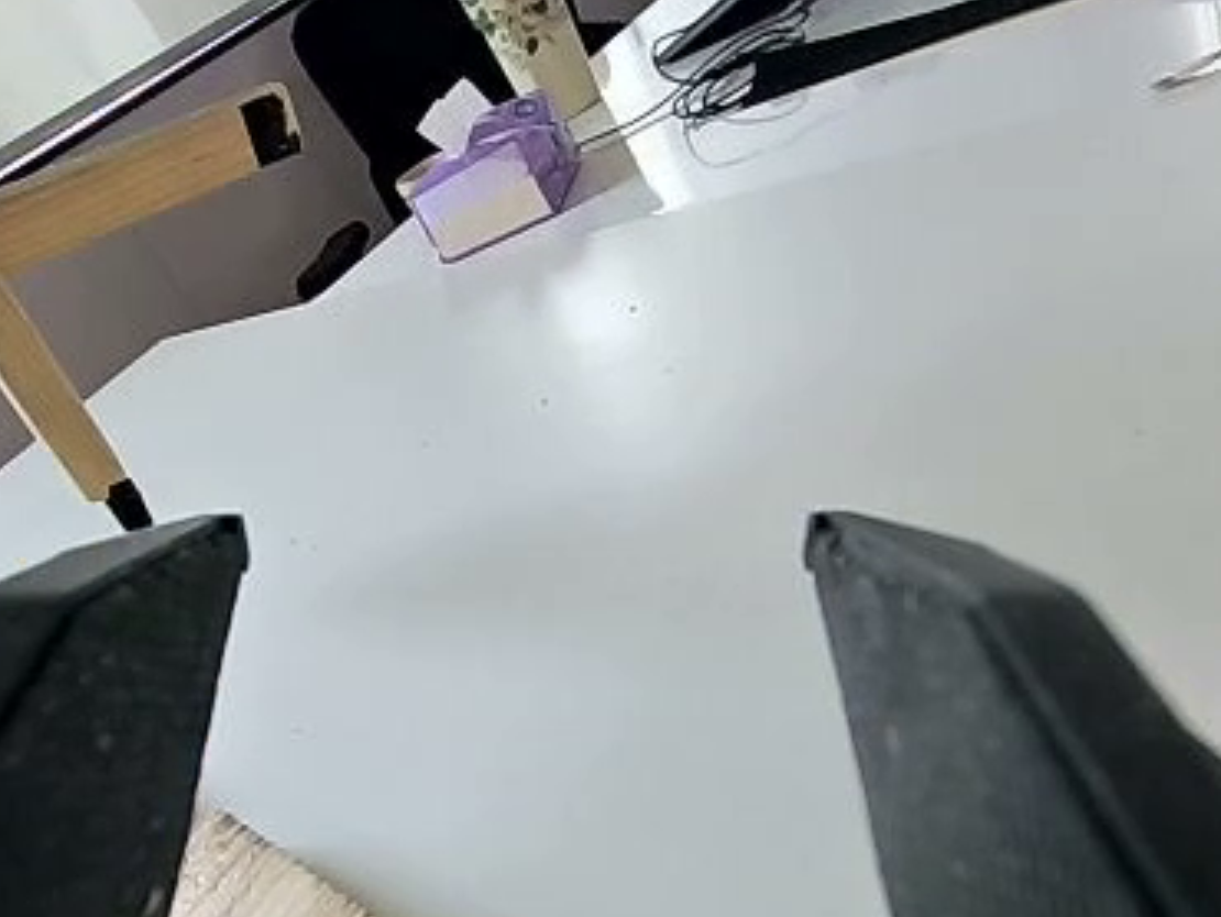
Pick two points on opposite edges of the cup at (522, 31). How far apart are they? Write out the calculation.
Physical size ≈ 7.1 cm
Opposite edges: (491, 42), (569, 17)
Size in the image = √((569 - 491)² + (42 - 17)²) = 82 px
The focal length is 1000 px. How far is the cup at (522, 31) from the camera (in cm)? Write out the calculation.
Depth = focal length · physical size / size in the image = 1000 · 7.1 / 82 = 86.6 cm
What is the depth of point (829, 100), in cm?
60.2
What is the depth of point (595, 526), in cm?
36.1
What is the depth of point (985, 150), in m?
0.441
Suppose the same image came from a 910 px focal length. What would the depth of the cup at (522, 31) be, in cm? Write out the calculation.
Depth = focal length · physical size / size in the image = 910 · 7.1 / 82 = 78.8 cm
